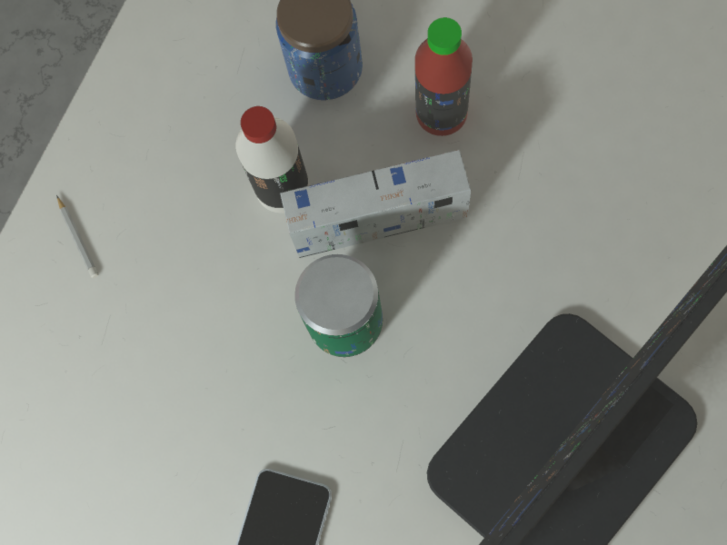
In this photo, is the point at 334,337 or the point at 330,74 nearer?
the point at 334,337

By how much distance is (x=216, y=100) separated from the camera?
108.8 centimetres

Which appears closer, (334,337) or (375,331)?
(334,337)

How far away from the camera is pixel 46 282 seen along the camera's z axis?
1045mm

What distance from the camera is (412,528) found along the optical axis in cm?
96.0

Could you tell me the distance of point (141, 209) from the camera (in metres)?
1.060

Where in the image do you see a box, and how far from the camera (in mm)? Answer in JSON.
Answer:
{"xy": [377, 203], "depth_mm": 961}

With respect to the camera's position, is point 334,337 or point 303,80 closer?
point 334,337

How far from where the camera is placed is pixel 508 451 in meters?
0.964

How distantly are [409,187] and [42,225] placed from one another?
1.266 feet

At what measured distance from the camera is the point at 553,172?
1045 millimetres

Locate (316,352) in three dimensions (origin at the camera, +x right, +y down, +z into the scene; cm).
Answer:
(-4.6, 7.8, 101.0)

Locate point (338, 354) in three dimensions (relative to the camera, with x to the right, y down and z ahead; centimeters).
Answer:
(-2.4, 7.9, 99.2)

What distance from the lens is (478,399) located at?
989 mm

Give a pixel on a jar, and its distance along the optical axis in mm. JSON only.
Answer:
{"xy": [320, 45], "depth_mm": 970}

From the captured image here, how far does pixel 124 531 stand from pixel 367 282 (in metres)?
0.333

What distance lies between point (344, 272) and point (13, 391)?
14.26 inches

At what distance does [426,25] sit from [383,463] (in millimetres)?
460

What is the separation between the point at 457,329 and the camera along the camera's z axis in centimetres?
100.8
